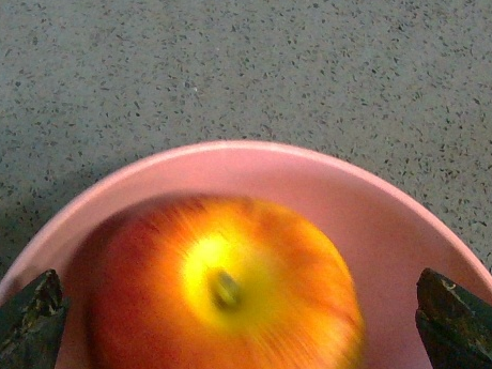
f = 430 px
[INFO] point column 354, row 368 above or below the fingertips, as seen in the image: below
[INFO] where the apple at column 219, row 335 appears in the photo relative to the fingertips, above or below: below
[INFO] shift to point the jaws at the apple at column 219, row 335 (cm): 0.3 to the left, then 0.4 down
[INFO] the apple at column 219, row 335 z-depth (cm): 9.2
